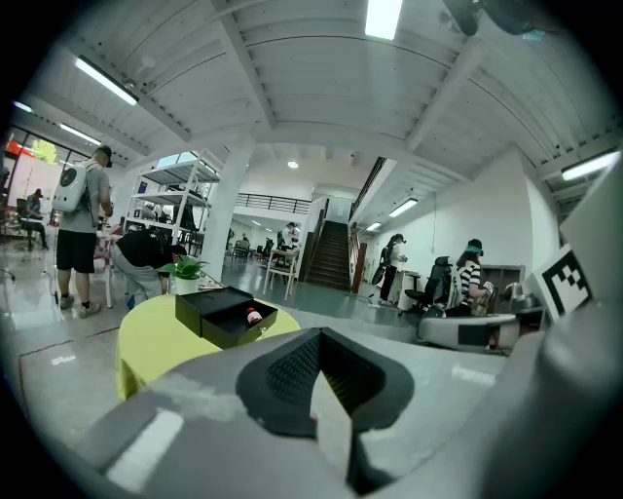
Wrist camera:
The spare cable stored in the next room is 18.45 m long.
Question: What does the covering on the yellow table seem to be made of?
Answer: Fabric

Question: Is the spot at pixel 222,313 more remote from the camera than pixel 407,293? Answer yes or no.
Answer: no

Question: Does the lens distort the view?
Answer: Yes, it's a wide fisheye view with curved lines and dark corners.

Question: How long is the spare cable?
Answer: The spare cable is 18.45 m long.

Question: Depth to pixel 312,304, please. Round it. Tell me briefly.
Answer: The camera is 2.0 metres from pixel 312,304.

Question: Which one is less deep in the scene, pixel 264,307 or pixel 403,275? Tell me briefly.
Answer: Pixel 264,307 is nearer the lens.

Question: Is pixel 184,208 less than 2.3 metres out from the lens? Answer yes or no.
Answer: yes

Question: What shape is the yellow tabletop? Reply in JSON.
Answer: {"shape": "round"}

